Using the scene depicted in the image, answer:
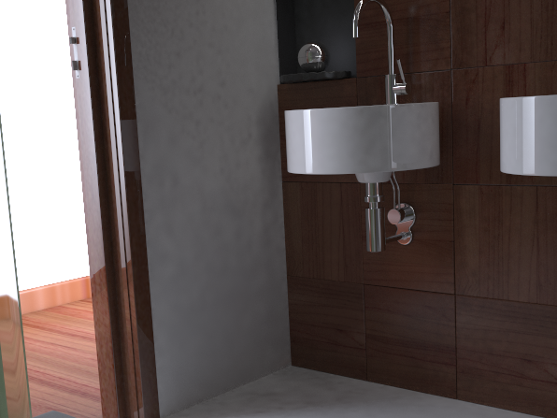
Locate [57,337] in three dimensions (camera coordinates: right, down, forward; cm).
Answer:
(-91, 53, 336)

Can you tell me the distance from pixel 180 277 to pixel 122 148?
0.43 m

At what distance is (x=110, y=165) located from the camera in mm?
2280

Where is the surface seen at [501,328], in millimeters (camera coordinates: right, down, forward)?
(620, 334, 2315)

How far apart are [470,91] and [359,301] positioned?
2.44 ft

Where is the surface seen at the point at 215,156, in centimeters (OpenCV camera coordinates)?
(-19, -16, 252)

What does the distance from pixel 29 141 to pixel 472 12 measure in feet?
7.55

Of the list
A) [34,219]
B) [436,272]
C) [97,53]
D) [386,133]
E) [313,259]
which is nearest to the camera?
[386,133]

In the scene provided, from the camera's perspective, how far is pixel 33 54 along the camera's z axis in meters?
3.83

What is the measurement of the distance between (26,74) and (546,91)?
2.49 m

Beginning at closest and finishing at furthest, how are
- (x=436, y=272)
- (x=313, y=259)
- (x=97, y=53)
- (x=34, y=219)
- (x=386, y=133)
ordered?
1. (x=386, y=133)
2. (x=97, y=53)
3. (x=436, y=272)
4. (x=313, y=259)
5. (x=34, y=219)

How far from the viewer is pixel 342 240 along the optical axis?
263 cm

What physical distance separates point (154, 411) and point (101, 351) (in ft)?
0.77

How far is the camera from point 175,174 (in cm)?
240

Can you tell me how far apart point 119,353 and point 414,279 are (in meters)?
0.90

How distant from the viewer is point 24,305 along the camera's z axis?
3800mm

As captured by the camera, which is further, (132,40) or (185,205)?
(185,205)

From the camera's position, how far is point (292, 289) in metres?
2.79

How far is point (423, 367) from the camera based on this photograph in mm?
2493

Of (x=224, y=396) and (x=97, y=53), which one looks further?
(x=224, y=396)

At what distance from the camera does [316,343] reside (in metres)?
2.75

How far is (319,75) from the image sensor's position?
8.26 ft

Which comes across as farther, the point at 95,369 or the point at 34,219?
the point at 34,219
